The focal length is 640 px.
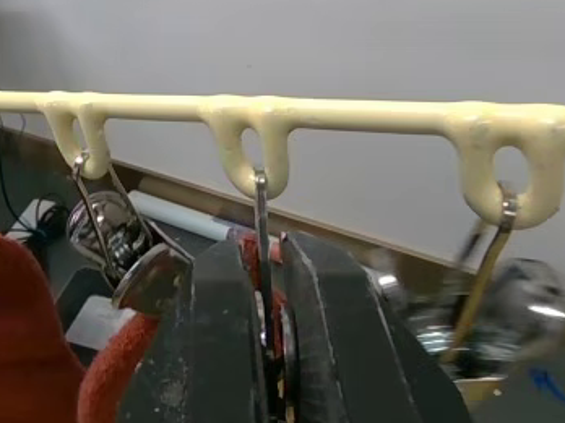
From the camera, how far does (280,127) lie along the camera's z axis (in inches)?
3.85

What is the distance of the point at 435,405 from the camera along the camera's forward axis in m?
0.067

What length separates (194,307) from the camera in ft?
0.246

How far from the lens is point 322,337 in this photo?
7.3 cm

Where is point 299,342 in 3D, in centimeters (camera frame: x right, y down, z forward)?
(0.2, 1.6, 8.0)

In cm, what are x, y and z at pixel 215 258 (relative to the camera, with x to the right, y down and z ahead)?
(-0.9, 0.6, 8.6)

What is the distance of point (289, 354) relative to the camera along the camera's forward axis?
0.081m

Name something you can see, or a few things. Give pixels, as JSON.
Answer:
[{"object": "metal clip", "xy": [262, 229]}]

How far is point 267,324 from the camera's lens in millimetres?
88

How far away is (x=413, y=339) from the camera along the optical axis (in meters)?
0.074

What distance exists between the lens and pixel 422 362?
0.234 ft
